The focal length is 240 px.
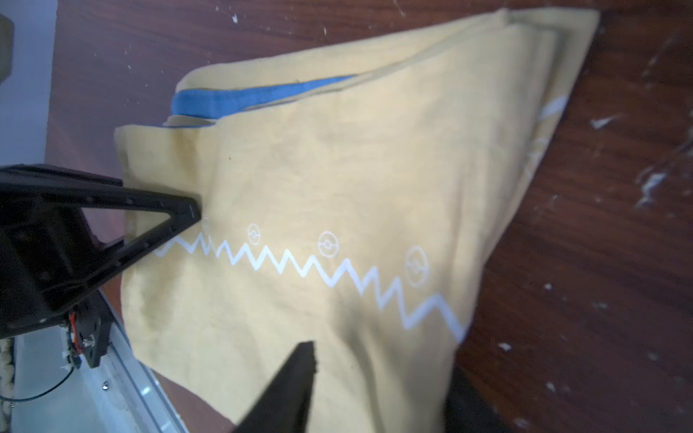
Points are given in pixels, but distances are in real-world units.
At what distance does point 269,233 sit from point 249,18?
131 millimetres

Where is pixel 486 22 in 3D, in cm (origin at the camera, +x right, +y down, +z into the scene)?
(4.7, -6.3, 8.4)

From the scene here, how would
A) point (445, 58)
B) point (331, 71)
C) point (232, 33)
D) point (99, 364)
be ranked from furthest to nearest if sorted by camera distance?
point (99, 364), point (232, 33), point (331, 71), point (445, 58)

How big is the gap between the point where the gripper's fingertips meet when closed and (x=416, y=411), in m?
0.035

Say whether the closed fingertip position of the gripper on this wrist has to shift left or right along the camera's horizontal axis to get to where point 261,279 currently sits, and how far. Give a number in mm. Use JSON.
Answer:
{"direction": "left", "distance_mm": 50}

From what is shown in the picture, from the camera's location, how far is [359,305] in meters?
0.107

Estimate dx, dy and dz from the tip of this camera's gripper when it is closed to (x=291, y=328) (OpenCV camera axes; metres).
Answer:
(-0.031, 0.003, 0.030)

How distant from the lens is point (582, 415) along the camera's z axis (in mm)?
83

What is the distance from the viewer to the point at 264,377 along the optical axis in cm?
13.7

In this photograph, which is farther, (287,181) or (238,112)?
(238,112)

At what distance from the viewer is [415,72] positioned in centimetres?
9.1

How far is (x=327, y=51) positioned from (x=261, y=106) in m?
0.045

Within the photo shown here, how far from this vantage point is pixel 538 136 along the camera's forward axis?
0.082 meters

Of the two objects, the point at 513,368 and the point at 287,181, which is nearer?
the point at 513,368

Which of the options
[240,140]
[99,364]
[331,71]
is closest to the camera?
[331,71]

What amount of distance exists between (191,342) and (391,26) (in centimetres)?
21.8

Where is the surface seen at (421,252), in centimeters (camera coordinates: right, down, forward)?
(2.7, 1.3, 9.4)

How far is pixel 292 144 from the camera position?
0.122m

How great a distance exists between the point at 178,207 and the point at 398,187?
0.453 ft

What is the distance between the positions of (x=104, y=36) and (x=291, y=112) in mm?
329

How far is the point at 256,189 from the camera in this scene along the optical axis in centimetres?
13.4

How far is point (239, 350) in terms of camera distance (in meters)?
0.146

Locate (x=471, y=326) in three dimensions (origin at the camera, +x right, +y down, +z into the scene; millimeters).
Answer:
(49, 42, 100)

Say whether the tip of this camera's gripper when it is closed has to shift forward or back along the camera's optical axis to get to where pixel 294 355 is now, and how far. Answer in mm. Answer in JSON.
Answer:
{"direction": "back", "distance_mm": 20}

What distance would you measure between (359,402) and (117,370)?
0.307 m

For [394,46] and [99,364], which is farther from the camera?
[99,364]

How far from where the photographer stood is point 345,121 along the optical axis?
0.106 m
